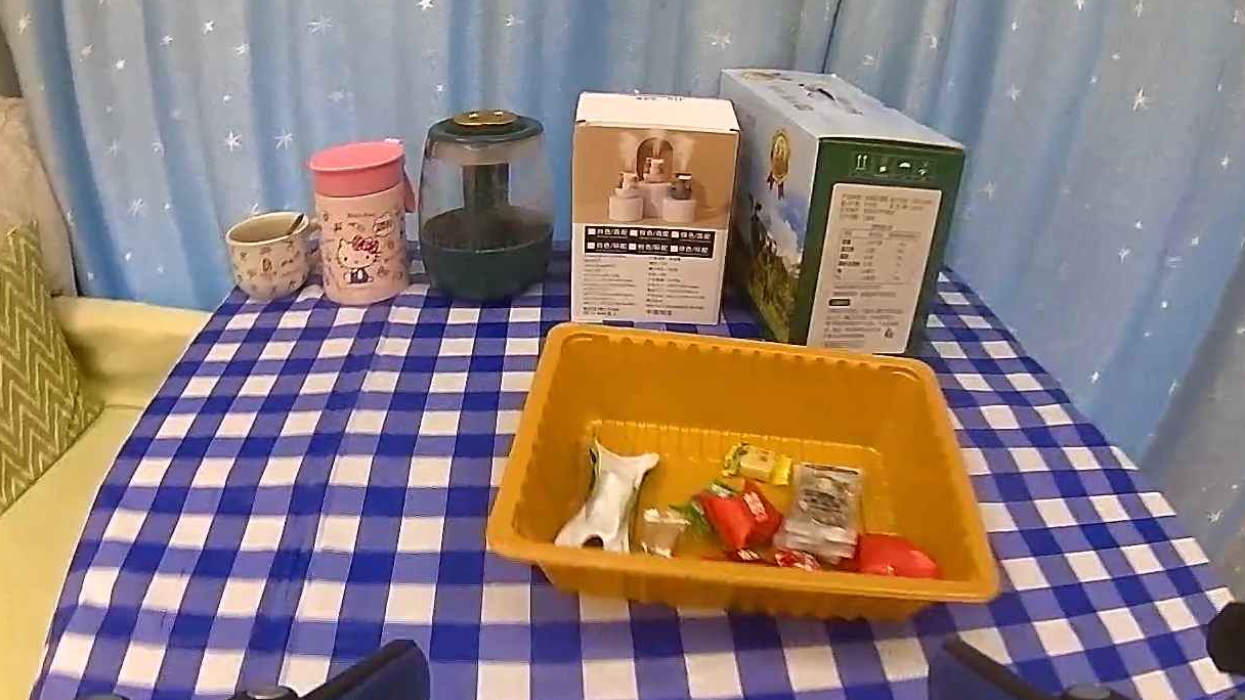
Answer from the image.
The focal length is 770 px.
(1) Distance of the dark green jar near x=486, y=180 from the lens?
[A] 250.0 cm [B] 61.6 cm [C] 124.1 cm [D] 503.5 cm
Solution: [B] 61.6 cm
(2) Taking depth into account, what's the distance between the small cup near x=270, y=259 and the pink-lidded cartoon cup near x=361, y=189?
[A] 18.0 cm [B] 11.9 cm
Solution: [B] 11.9 cm
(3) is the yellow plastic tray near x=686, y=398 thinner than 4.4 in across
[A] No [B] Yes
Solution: [A] No
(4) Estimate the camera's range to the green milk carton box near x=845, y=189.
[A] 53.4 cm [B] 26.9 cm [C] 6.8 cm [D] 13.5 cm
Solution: [A] 53.4 cm
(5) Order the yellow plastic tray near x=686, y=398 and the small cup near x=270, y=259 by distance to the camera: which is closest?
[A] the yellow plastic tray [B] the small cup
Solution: [A] the yellow plastic tray
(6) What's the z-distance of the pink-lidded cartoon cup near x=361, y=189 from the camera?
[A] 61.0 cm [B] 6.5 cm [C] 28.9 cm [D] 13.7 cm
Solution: [A] 61.0 cm
